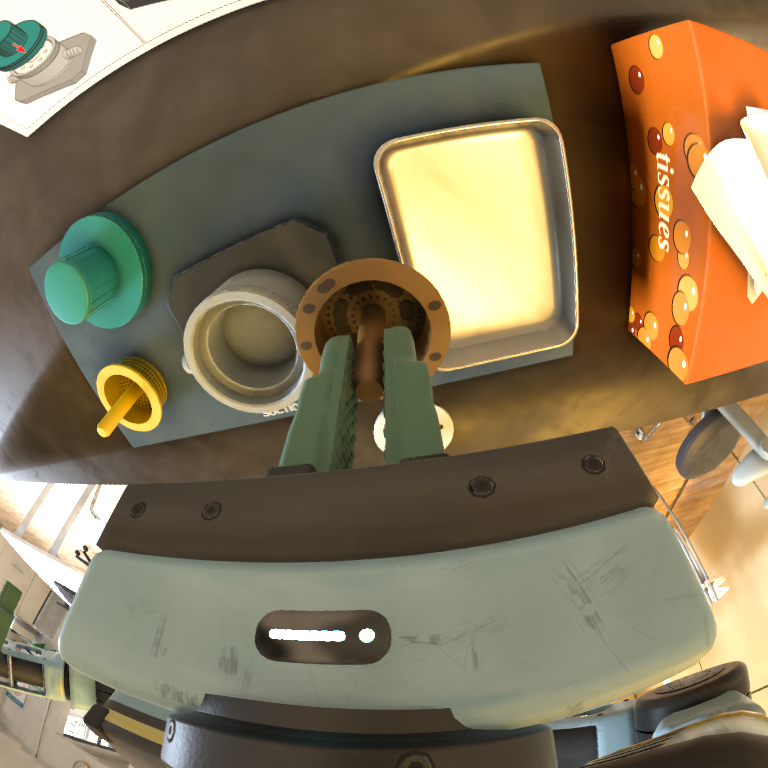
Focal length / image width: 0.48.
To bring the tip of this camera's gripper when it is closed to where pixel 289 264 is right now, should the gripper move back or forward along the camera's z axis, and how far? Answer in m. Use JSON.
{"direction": "forward", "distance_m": 0.067}

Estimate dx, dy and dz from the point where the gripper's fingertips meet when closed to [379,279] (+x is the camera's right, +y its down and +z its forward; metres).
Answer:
(0.003, -0.030, -0.003)

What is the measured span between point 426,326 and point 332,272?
0.184 feet

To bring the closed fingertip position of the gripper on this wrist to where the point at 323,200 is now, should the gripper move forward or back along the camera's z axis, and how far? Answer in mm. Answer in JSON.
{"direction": "forward", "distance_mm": 58}

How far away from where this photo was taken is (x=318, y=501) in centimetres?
6.2

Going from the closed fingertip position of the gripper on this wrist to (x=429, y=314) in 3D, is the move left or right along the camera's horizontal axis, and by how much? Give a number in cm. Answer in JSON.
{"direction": "right", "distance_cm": 2.5}

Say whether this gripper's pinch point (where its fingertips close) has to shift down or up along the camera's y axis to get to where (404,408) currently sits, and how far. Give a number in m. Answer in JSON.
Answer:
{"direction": "down", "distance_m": 0.020}

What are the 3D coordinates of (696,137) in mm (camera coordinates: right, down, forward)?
(170, -134, 116)

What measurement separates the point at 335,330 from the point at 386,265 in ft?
0.18

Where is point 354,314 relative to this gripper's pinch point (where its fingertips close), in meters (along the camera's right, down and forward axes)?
(-0.010, -0.022, 0.031)

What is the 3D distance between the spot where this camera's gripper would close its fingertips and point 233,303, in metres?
0.10

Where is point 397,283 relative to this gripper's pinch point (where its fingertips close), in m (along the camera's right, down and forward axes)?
(0.011, -0.029, -0.002)

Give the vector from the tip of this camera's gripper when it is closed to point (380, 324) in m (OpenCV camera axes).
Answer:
(0.004, -0.013, 0.009)

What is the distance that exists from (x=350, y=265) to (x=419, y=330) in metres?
0.06

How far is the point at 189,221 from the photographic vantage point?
0.21 meters

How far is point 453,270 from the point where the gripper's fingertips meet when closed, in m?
0.11

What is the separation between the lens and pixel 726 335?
171 millimetres

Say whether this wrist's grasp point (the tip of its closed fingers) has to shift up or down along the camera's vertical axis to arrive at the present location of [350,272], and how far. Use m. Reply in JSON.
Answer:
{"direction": "up", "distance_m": 0.033}

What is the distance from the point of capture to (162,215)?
0.21 m

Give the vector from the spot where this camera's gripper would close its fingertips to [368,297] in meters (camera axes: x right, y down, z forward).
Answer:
(-0.003, -0.029, 0.026)
